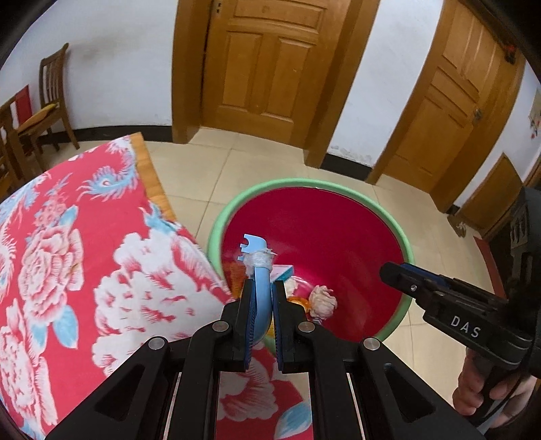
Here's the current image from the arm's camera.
Query: Of the two, point (x=421, y=340) and point (x=283, y=182), which is closest to the camera?
[1] point (x=421, y=340) [2] point (x=283, y=182)
Result: [2] point (x=283, y=182)
Query: Please tell me the depth of point (x=177, y=194) as seen from the camera.
[1] 942mm [2] 1470mm
Result: [1] 942mm
Query: Need depth of point (x=192, y=132) from the camera.
[1] 2151mm [2] 1231mm [3] 3757mm [4] 6562mm
Result: [2] 1231mm
Query: Does the camera see point (x=433, y=198) from a shorter distance than point (x=135, y=102)?
[1] Yes [2] No
Result: [2] No
Query: Need depth of point (x=311, y=82) from the camera.
[1] 1635mm [2] 1019mm
Result: [2] 1019mm
Query: Please give distance of point (x=311, y=82) from point (x=135, y=102).
[1] 1122mm [2] 7580mm [3] 4010mm [4] 2122mm
Result: [1] 1122mm
